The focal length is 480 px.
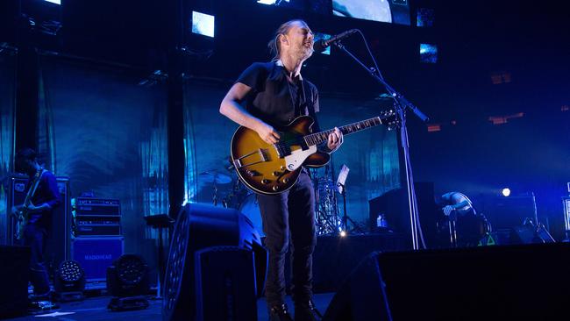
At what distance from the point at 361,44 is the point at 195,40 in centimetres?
384

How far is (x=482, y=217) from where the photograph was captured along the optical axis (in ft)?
28.0

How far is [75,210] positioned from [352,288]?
23.4ft

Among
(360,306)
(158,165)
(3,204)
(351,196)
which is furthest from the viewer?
(351,196)

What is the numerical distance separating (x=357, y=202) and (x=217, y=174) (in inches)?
148

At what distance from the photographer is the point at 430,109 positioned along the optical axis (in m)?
11.3

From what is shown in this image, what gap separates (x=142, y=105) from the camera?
9312 millimetres

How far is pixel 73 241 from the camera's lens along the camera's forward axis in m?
7.22

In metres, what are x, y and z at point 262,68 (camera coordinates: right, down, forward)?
(-0.14, -0.56, 2.94)

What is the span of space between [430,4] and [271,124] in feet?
30.8

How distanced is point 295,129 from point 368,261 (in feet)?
6.18

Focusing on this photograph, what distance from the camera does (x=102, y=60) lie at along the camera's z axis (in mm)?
8703

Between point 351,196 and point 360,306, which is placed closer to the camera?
point 360,306

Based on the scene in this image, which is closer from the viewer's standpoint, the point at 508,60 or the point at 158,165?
the point at 158,165

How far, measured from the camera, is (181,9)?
8555 millimetres

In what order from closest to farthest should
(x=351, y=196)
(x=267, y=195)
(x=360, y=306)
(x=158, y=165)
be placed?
1. (x=360, y=306)
2. (x=267, y=195)
3. (x=158, y=165)
4. (x=351, y=196)

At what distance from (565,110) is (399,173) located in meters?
4.09

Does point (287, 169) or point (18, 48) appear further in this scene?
point (18, 48)

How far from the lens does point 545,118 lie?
37.2 feet

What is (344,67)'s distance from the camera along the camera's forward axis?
34.4ft

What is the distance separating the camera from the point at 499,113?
11477 mm

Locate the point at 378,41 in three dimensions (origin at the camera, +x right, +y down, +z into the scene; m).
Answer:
(2.05, -2.61, 10.55)

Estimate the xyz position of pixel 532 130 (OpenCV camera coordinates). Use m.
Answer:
(5.85, -0.71, 11.35)
